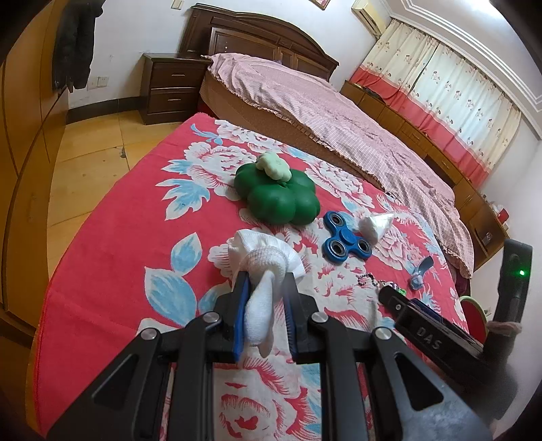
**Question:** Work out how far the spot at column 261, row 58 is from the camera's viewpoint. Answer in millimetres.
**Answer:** Around 1394 mm

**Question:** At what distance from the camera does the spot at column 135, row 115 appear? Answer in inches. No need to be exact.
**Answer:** Around 48 in

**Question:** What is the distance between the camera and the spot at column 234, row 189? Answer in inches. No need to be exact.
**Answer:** Around 9 in

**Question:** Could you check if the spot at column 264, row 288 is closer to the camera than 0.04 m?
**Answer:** No

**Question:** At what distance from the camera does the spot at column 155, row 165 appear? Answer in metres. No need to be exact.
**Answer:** Around 0.20 m

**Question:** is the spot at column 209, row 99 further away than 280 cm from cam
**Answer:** No

